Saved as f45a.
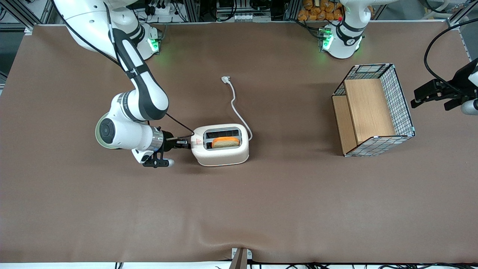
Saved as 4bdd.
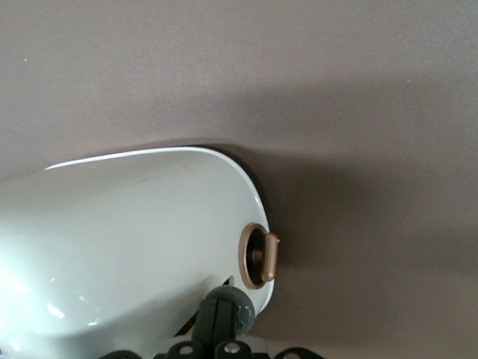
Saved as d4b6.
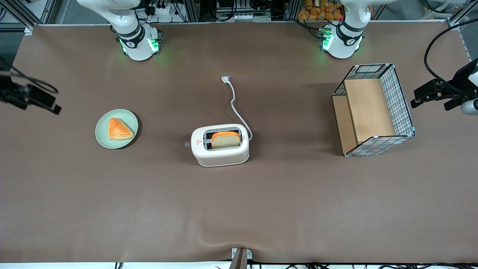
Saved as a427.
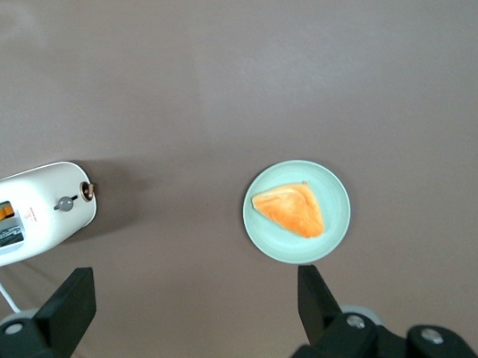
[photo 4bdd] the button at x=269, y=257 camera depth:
9 inches
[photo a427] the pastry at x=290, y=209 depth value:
24 inches
